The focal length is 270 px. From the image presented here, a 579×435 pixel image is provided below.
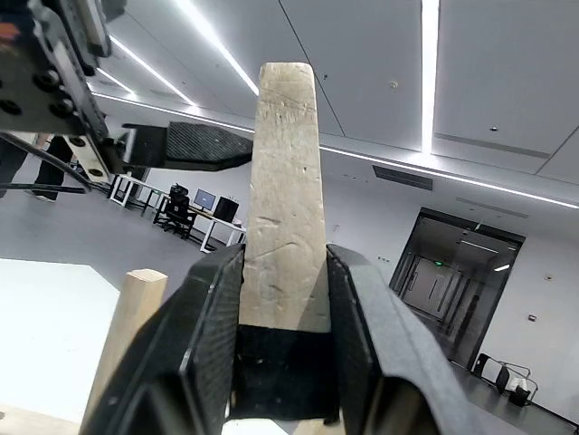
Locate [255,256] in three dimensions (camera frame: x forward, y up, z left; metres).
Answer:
(0.093, -0.008, 0.011)

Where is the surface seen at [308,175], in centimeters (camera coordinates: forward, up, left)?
(11.0, 2.3, -0.8)

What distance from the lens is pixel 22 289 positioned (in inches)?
19.88

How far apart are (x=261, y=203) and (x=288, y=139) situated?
0.111ft

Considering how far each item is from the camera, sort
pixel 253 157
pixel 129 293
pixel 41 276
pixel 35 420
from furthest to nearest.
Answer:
pixel 41 276 > pixel 35 420 > pixel 129 293 > pixel 253 157

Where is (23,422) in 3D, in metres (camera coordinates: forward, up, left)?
(0.264, -0.188, 0.263)

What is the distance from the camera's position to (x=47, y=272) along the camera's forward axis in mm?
608

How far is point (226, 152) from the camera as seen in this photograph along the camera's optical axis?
0.487 feet

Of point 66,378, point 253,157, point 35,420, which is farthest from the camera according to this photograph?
point 66,378

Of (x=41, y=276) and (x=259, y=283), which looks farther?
(x=41, y=276)

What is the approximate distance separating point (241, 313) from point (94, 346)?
0.49m

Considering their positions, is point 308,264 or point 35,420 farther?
point 35,420

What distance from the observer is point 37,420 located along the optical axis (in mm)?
273

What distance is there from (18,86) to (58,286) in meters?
0.62

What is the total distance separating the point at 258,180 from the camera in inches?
4.23

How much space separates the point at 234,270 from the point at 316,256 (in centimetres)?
2.9

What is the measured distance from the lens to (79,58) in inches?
4.60

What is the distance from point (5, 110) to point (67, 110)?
0.03 metres

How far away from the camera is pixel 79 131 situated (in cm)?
12.4

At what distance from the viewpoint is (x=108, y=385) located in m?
0.05

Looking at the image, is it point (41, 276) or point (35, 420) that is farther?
point (41, 276)

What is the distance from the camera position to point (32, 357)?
0.37 m

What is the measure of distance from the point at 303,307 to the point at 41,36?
0.13 meters
